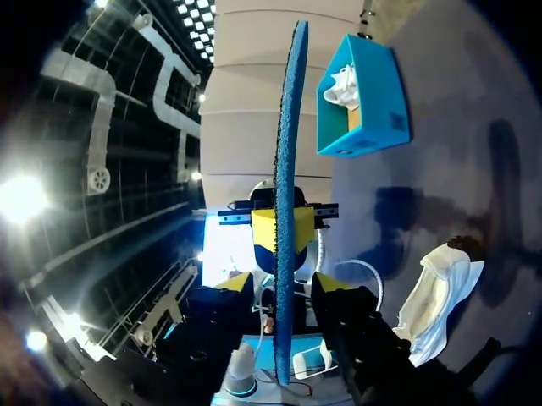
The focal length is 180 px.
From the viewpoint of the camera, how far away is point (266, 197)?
211 millimetres

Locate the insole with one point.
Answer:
(288, 127)

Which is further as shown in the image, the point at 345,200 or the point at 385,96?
the point at 345,200

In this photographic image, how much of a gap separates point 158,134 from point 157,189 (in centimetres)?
166.2

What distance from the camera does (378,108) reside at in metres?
0.30

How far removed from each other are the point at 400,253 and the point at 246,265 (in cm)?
170.5

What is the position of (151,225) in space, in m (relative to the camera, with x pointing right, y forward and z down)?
(-3.886, 4.183, 0.511)

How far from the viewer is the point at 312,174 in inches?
75.64

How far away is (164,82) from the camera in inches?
133.54

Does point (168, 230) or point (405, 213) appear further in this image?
point (168, 230)

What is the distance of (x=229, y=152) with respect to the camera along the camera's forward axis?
5.847ft

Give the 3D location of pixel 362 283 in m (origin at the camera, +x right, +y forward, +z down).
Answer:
(0.274, 0.532, 0.261)

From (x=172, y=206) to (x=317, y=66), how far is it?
219.76 inches

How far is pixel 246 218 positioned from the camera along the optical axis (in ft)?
0.64

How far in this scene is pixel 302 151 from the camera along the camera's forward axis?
1816 millimetres

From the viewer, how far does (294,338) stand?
2.21m

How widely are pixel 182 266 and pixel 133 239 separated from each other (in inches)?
94.16

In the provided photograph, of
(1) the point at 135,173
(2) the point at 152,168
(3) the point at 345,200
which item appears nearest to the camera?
(3) the point at 345,200
